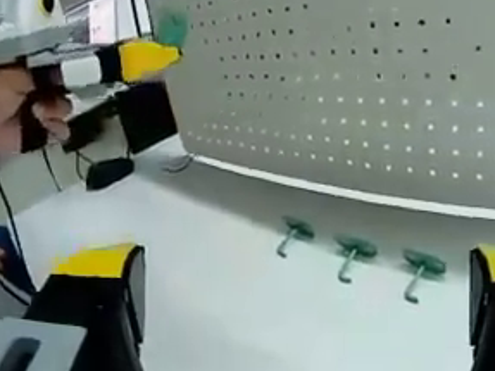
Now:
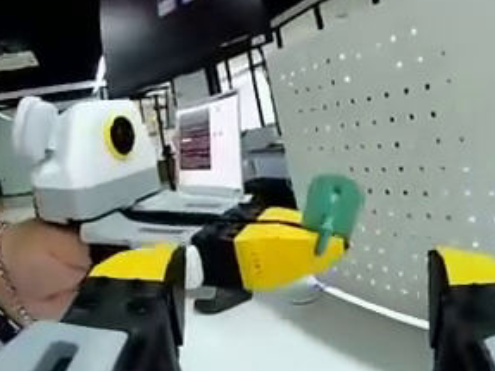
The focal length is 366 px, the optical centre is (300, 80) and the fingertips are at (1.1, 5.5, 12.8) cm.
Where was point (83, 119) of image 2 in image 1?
out of view
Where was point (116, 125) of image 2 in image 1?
out of view
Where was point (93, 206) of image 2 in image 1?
[33, 45]
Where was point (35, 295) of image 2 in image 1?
out of view
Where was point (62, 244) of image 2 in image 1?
[14, 77]
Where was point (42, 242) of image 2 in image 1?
out of view
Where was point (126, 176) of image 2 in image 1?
[51, 28]
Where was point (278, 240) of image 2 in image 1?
[143, 46]
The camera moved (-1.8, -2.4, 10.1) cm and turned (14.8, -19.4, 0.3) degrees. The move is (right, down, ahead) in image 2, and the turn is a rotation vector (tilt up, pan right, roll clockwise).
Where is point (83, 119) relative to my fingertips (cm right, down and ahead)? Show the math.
Same point in image 1: out of view, so can't triangulate
Estimated depth ≈ 17.3 cm
Right of the camera ≈ -11.8 cm
Down from the camera ≈ 2.2 cm
Offset = (right, down, depth) - fingertips = (-11.8, 2.2, 17.3) - (1.1, 5.5, 12.8) = (-12.9, -3.3, 4.5) cm
Between the fingers? no
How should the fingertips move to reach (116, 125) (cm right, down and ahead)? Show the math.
Same point in image 1: out of view, so can't triangulate
Estimated depth ≈ 18.8 cm
Right of the camera ≈ -10.5 cm
Down from the camera ≈ 2.6 cm
Offset = (right, down, depth) - fingertips = (-10.5, 2.6, 18.8) - (1.1, 5.5, 12.8) = (-11.6, -2.9, 6.0) cm
Between the fingers? no
